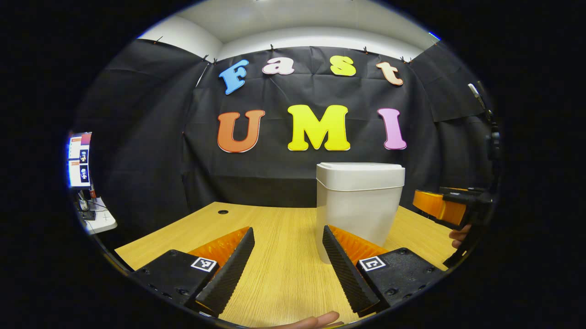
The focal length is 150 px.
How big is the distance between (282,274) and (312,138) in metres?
0.68

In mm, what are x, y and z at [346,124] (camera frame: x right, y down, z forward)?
(304, -264, 728)

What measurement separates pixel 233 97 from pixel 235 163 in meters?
0.47

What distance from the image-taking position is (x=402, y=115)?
0.67m

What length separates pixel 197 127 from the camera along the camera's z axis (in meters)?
0.74

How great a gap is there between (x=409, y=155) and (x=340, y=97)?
0.58m

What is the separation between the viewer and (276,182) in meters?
0.73

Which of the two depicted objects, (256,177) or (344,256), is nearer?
(344,256)

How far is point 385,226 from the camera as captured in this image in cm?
24.8

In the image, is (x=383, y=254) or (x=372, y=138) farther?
(x=372, y=138)

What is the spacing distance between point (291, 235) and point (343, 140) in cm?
58.0

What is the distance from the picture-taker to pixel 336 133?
0.73 meters

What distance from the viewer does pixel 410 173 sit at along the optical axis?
2.210 feet

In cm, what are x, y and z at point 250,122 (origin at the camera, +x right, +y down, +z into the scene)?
(-22.5, -28.1, 74.9)

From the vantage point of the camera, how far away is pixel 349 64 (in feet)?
2.33

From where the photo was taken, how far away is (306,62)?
2.455ft

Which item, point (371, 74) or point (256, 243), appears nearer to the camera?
point (256, 243)
